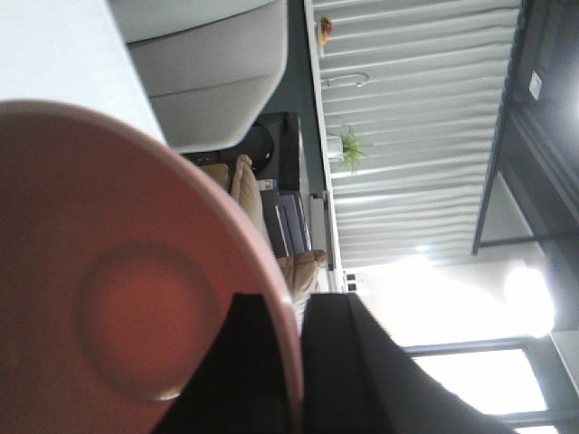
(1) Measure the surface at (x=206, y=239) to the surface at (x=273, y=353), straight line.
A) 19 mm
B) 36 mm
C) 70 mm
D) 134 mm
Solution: C)
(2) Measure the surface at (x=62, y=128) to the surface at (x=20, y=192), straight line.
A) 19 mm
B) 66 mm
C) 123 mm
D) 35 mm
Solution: D)
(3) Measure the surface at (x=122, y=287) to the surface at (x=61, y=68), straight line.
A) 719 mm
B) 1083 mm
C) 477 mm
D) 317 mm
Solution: D)
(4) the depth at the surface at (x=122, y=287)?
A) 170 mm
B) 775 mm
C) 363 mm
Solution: A)
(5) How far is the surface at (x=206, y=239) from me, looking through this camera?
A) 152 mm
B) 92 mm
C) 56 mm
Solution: A)
